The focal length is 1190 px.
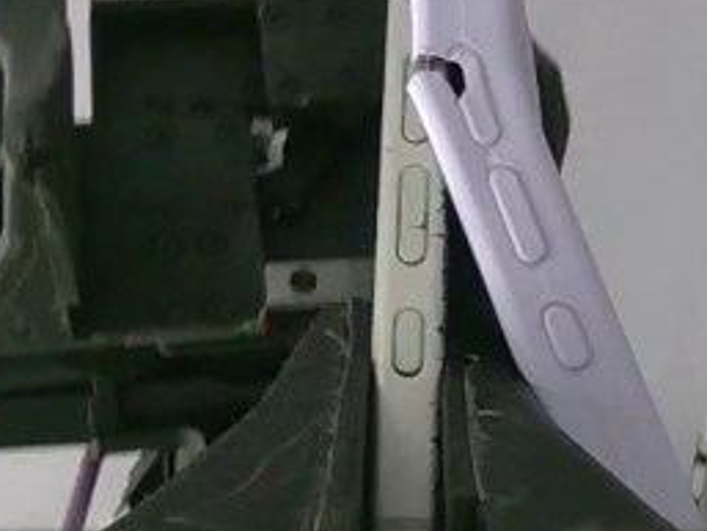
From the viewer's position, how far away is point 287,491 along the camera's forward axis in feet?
0.293

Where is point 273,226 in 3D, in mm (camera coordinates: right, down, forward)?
(-17, -9, 269)

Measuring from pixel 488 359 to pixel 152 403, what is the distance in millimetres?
239

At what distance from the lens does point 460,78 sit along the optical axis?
0.435 feet

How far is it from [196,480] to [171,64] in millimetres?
205

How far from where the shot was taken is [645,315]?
2.571ft

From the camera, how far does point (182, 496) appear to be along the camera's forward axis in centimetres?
8.9

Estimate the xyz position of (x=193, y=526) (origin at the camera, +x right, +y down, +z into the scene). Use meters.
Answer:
(-0.011, 0.018, 0.083)

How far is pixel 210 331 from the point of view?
247 mm

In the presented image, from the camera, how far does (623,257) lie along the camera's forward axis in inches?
30.45

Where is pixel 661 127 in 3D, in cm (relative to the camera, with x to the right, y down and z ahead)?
(20.2, -9.0, 76.3)

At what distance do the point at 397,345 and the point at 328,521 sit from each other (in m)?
0.041

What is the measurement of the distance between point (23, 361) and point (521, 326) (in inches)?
9.38

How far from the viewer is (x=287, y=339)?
264mm

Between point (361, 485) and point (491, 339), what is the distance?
3.2cm

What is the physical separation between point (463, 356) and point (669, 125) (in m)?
0.677

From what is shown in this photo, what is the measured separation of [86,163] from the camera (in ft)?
0.854

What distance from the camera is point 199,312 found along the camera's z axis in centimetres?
24.8
